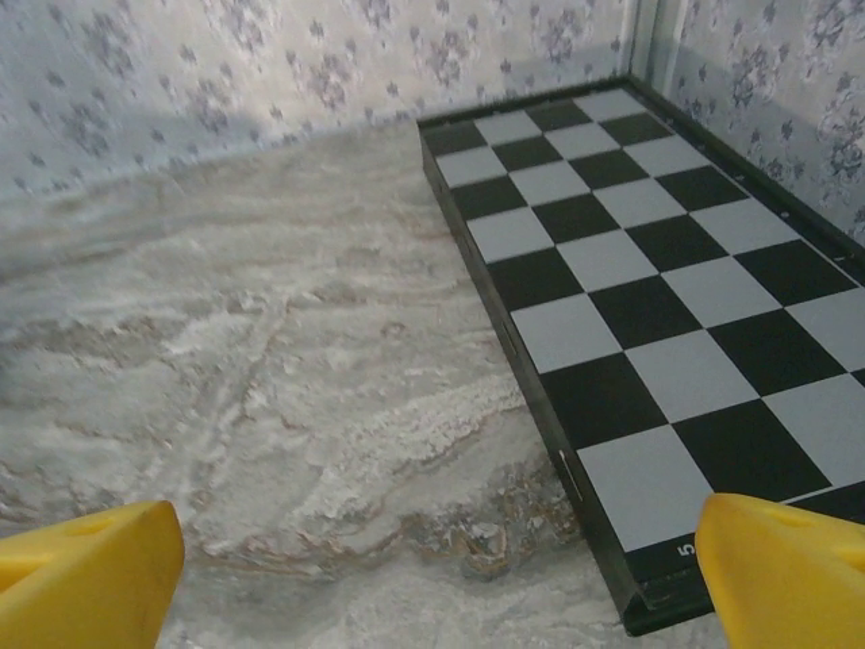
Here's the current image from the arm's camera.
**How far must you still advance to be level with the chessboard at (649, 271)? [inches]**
7 inches

